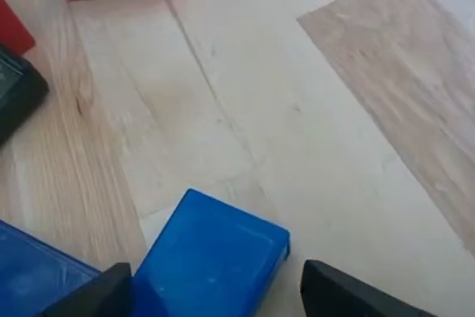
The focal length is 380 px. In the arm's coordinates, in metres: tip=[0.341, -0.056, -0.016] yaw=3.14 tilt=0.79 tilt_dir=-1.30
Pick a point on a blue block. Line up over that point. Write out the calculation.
Blue block: at (201, 301)
Where the gripper would land: (220, 276)
Offset right in the image ≈ -0.003 m
Offset up in the image ≈ -0.009 m
Image right, in the arm's axes = (cos(yaw), sin(yaw)) = (cos(3.14), sin(3.14)) = (-1.000, 0.002)
Image up, in the arm's axes = (-sin(yaw), cos(yaw)) = (-0.002, -1.000)
Move = offset right · image right + offset up · image up = -0.003 · (-1.000, 0.002) + (-0.009) · (-0.002, -1.000) = (0.003, 0.009) m
New position = tip + move = (0.341, -0.056) + (0.003, 0.009) = (0.344, -0.047) m
Distance to move = √(0.003² + 0.009²) = 0.009 m
Lined up already (within 0.02 m)? 0.009 < 0.02, so yes
